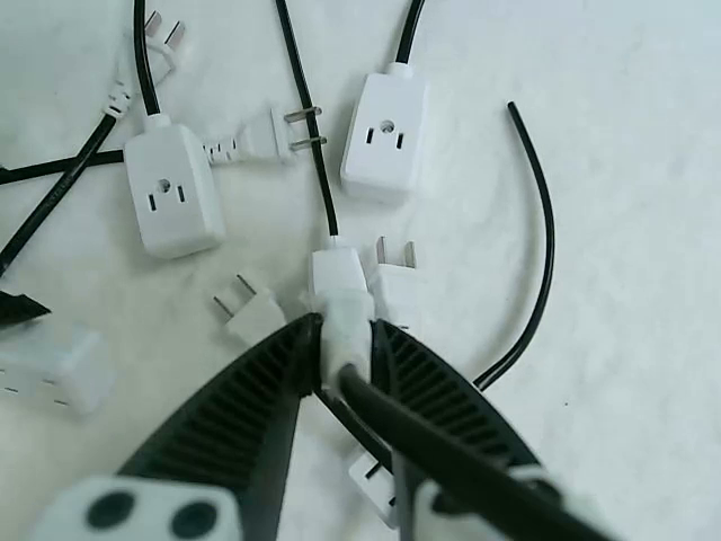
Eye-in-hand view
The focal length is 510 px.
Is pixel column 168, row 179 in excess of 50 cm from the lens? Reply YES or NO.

NO

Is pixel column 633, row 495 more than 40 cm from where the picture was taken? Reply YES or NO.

NO

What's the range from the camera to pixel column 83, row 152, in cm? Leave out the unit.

22.2

